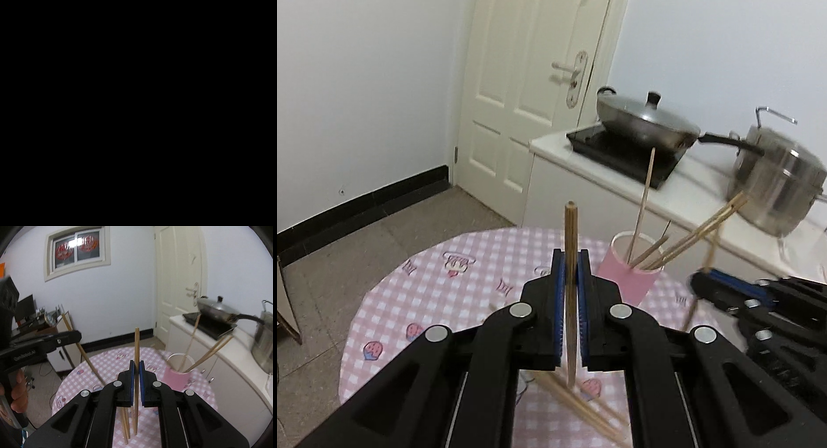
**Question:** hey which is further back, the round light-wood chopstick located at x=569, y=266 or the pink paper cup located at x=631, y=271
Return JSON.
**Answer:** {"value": "pink paper cup"}

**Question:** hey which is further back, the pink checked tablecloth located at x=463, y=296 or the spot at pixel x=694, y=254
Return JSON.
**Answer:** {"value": "spot at pixel x=694, y=254"}

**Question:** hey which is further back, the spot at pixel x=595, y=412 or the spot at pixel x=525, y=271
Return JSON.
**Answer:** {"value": "spot at pixel x=525, y=271"}

